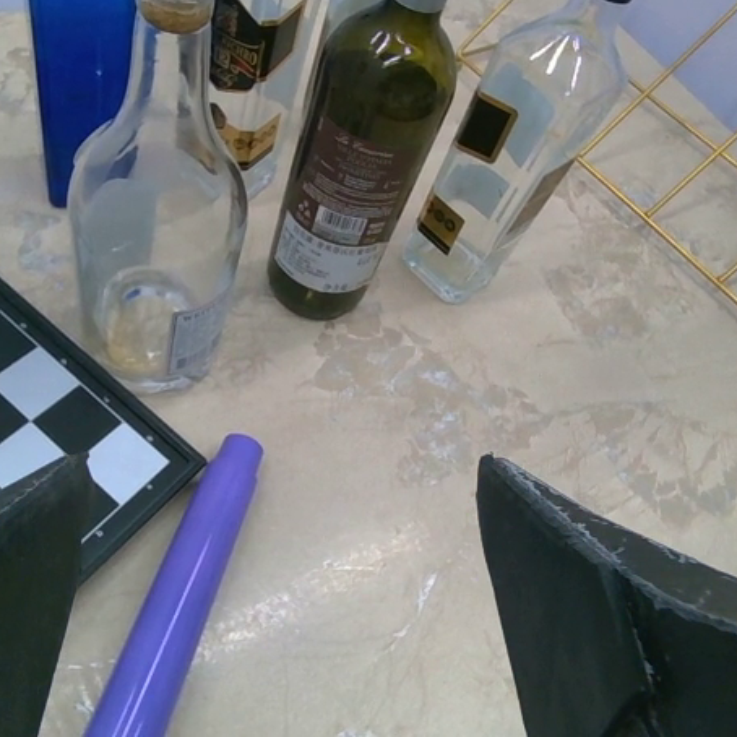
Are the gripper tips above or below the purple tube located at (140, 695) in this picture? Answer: above
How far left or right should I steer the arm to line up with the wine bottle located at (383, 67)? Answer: right: 40 millimetres
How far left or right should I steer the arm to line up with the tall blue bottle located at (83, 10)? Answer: left: 123 millimetres
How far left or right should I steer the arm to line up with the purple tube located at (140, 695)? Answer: left: 73 millimetres
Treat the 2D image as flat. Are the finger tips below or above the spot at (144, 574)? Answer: above
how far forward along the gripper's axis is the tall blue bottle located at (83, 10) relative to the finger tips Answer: 318 millimetres
